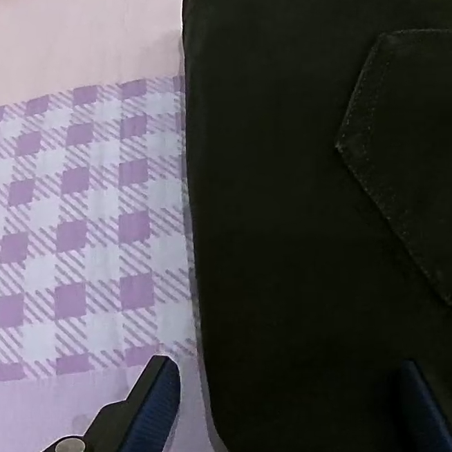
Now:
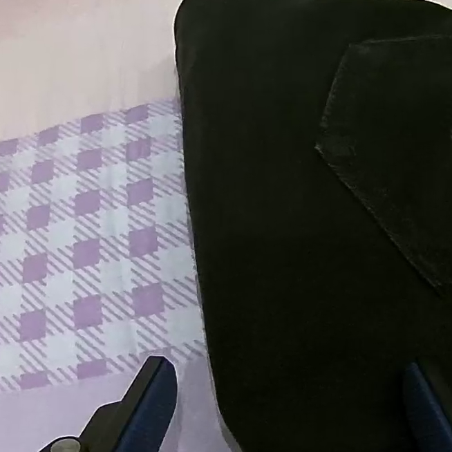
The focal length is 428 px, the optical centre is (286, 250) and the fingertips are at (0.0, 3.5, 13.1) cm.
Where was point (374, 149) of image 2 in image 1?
[400, 148]
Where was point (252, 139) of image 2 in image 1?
[268, 125]
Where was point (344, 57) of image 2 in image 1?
[374, 46]
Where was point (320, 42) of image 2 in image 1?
[348, 28]
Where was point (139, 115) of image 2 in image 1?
[136, 90]
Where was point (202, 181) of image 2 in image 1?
[205, 167]
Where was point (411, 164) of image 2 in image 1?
[436, 166]
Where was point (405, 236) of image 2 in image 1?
[420, 244]
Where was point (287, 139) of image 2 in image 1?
[302, 130]
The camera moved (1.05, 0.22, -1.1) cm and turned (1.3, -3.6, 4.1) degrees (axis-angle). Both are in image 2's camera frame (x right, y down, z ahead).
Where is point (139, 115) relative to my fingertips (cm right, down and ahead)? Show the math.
Same point in image 1: (136, 90)
Lens distortion: too large to triangulate
Estimated depth ≈ 20.4 cm
Right of the camera ≈ -7.6 cm
Down from the camera ≈ -7.0 cm
From the fingertips = (right, down, depth) - fingertips = (-7.6, -7.0, 20.4) - (0.0, 3.5, 13.1) = (-7.6, -10.5, 7.3) cm
Would closing now pinch that exact spot? no
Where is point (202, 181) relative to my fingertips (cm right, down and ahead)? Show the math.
Same point in image 1: (205, 167)
Lens distortion: small
Without the rotation = (205, 167) rotated by (-1.3, 3.6, -4.1) degrees = (228, 183)
Shift in x = 228 - 202 = 26 px
Pixels from centre = 228 - 286 = -58 px
Depth = (focal length × move right - pixels from centre × move ahead) / shift = (428 × 1.05 - (-58) × (-1.1)) / 26 = (449.4 - 63.8) / 26 = 385.6 / 26 = 14.8 cm
Right of the camera = (x - centre x) × depth / focal length = (202 - 286) × 14.8 / 428 = -2.9 cm
Down from the camera = (y - centre y) × depth / focal length = (181 - 250) × 14.8 / 428 = -2.4 cm
From the fingertips = (right, down, depth) - fingertips = (-2.9, -2.4, 14.8) - (0.0, 3.5, 13.1) = (-2.9, -5.9, 1.7) cm
Would closing now pinch that exact spot? no
